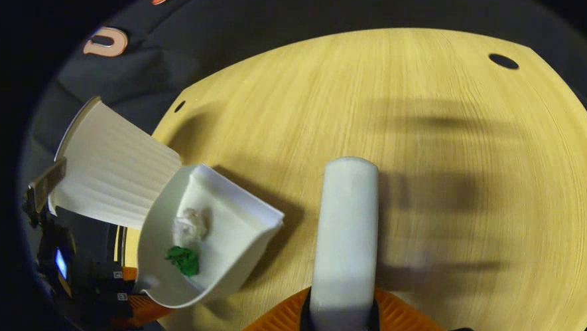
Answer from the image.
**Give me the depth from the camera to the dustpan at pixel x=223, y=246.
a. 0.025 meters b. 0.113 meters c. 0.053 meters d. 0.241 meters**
d

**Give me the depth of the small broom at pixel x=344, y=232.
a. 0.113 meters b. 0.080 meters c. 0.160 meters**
a

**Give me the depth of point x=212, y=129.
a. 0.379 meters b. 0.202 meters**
a

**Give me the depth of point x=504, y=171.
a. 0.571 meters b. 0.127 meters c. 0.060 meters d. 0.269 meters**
b

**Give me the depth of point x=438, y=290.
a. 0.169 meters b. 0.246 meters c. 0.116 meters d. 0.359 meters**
c

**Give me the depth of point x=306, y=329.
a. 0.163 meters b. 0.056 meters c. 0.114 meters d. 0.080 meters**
d

